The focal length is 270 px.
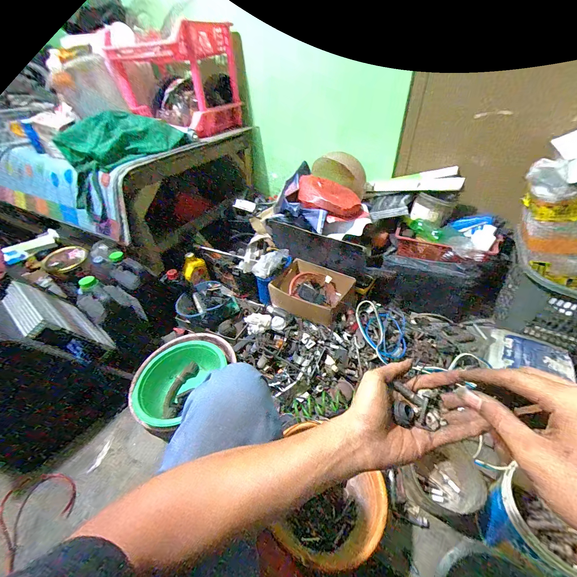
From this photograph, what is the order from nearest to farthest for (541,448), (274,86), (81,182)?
(541,448) → (81,182) → (274,86)

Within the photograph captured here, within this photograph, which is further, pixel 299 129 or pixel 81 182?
pixel 299 129

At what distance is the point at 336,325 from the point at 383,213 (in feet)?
1.491

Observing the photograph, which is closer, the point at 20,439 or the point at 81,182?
the point at 20,439

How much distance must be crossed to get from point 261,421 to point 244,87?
4.490ft

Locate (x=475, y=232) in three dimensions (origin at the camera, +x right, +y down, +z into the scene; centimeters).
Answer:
(68.2, -20.4, 97.9)

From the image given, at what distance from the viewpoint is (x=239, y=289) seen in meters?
1.182

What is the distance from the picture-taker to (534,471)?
7.50 inches

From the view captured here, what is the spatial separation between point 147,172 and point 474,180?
120.5 centimetres

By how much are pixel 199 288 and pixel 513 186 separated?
1237 millimetres

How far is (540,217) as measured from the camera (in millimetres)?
748

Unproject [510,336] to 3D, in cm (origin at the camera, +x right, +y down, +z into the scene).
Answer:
(70.6, 15.1, 85.6)

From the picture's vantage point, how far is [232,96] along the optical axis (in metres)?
1.178

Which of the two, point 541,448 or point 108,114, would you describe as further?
point 108,114

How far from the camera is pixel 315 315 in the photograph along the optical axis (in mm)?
1056

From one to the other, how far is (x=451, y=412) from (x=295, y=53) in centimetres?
147.4

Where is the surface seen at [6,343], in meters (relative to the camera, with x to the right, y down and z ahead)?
(-0.632, 0.123, 0.603)

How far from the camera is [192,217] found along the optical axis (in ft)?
3.957

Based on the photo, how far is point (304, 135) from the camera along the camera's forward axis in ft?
4.474

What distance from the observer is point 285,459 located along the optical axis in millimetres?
281

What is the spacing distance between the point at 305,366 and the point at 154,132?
98.0cm

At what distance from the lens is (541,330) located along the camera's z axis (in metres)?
0.811

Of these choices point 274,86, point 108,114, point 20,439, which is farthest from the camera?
point 274,86
